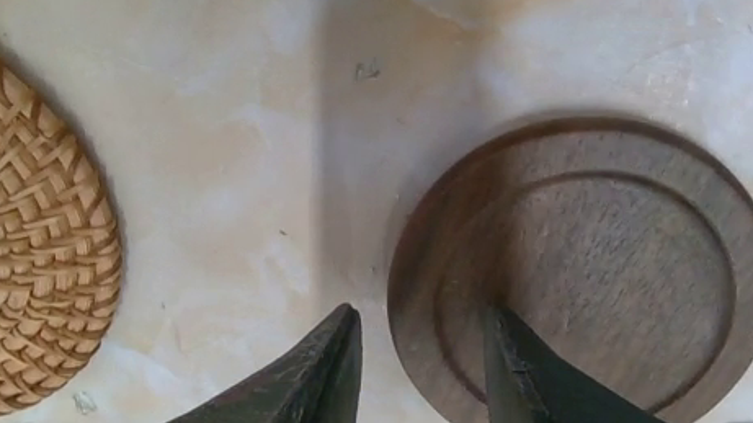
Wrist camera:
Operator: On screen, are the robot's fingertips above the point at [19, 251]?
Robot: No.
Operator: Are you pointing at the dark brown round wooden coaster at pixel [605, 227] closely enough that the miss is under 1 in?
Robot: No
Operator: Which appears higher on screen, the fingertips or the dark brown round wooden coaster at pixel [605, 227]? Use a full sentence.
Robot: In the photo, the dark brown round wooden coaster at pixel [605, 227] appears higher than the fingertips.
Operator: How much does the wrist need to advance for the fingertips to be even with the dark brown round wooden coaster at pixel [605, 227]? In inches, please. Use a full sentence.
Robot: The approach-axis offset between the TCP and the dark brown round wooden coaster at pixel [605, 227] is 0.4 in.
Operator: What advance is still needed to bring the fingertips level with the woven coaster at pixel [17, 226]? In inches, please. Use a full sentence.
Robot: The remaining forward travel before the fingers are even with the woven coaster at pixel [17, 226] is 0.7 in.
